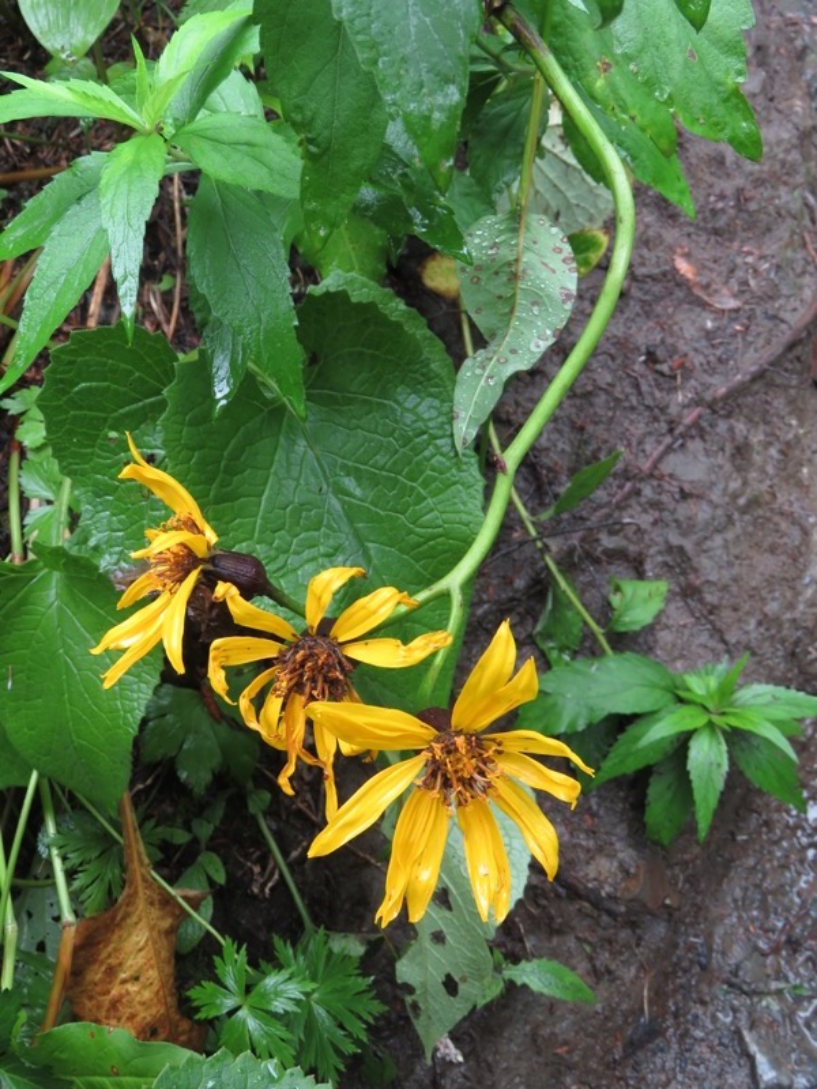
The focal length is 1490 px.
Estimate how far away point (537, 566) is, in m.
0.586
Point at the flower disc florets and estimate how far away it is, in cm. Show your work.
Pixel: (313, 670)
Endpoints: (275, 674), (353, 669)
Size in the image = sqrt((353 - 275)^2 + (674 - 669)^2) = 78 px
Actual size: about 2.0 cm
Depth = focal length * actual size / size in the image = 1490 * 2.0 / 78 = 38.2 cm
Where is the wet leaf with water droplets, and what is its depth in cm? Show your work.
Pixel: (511, 306)
Endpoints: (462, 448), (538, 217)
Size in the image = sqrt((538 - 462)^2 + (448 - 217)^2) = 243 px
Actual size: about 6.9 cm
Depth = focal length * actual size / size in the image = 1490 * 6.9 / 243 = 42.3 cm
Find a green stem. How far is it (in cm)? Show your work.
Pixel: (591, 326)
Endpoints: (460, 587), (550, 52)
Size in the image = sqrt((550 - 460)^2 + (587 - 52)^2) = 543 px
Actual size: about 14.4 cm
Depth = focal length * actual size / size in the image = 1490 * 14.4 / 543 = 39.5 cm
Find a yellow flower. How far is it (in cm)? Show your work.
Pixel: (454, 784)
Endpoints: (377, 920), (530, 659)
Size in the image = sqrt((530 - 377)^2 + (920 - 659)^2) = 303 px
Actual size: about 7.5 cm
Depth = focal length * actual size / size in the image = 1490 * 7.5 / 303 = 36.9 cm
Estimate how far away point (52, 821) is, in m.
0.491
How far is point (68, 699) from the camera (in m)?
0.459
